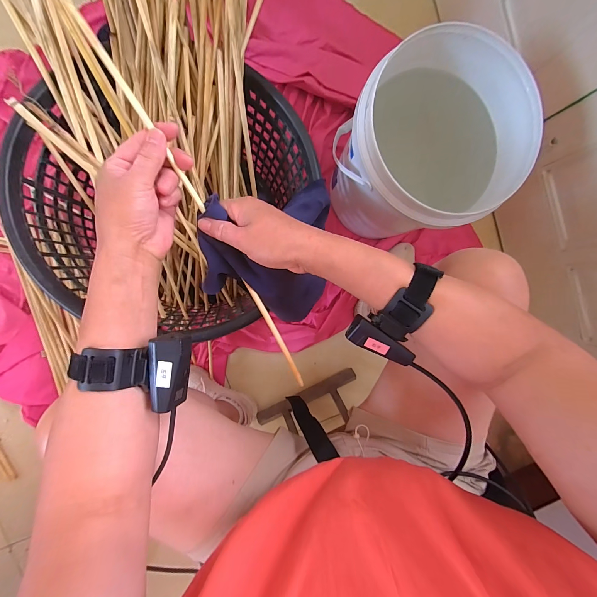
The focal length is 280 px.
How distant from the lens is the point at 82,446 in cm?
23.2

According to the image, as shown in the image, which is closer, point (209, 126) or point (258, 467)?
point (258, 467)

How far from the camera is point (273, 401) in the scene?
72.4 centimetres

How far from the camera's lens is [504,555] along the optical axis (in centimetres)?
16.7

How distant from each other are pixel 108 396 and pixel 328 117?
74.8cm

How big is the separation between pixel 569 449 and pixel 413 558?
12.2 centimetres

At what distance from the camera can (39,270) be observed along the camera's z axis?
0.44 m

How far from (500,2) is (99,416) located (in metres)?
1.02

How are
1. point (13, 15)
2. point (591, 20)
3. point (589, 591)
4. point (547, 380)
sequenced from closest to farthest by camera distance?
point (589, 591), point (547, 380), point (13, 15), point (591, 20)

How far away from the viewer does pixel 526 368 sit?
23.0cm

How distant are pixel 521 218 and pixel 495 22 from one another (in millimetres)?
436

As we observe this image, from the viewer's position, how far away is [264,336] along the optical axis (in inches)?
26.96

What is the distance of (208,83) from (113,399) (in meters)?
0.48

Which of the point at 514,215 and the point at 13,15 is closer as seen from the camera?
the point at 13,15

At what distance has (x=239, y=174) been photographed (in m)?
0.55

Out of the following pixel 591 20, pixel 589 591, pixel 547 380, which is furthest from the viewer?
pixel 591 20

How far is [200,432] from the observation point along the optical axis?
36.2cm

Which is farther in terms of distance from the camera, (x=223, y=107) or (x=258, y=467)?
(x=223, y=107)

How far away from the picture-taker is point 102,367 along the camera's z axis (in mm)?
236

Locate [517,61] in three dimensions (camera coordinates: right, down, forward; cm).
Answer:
(33.1, -35.9, 42.5)

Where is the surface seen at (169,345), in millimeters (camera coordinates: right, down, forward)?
(-115, 42, 250)

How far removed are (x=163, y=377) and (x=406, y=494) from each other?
22.9 cm

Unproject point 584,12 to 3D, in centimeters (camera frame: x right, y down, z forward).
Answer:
(50.4, -50.5, 49.6)
